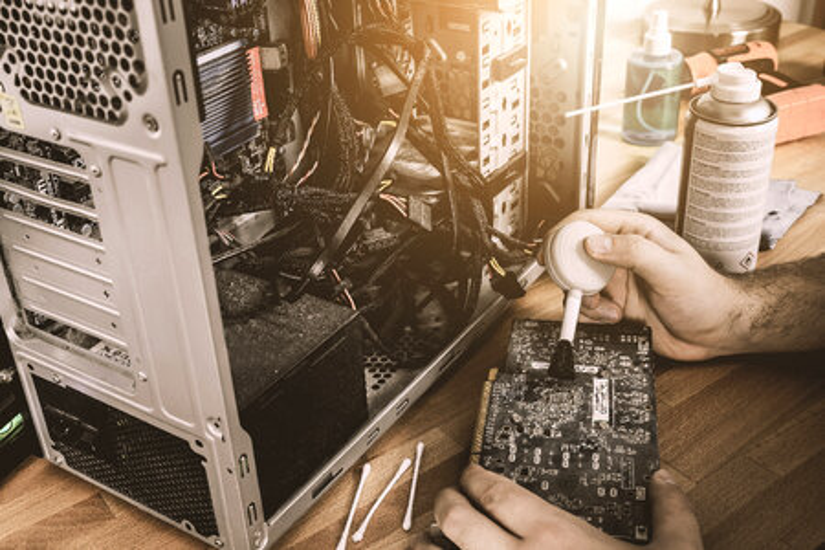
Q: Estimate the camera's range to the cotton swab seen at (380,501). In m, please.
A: 0.986 m.
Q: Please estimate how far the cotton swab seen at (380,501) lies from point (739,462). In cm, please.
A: 25.9 cm.
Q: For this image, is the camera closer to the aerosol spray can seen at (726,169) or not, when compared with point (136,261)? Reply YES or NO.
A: NO.
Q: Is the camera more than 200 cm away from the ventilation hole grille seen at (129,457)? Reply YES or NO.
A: NO.
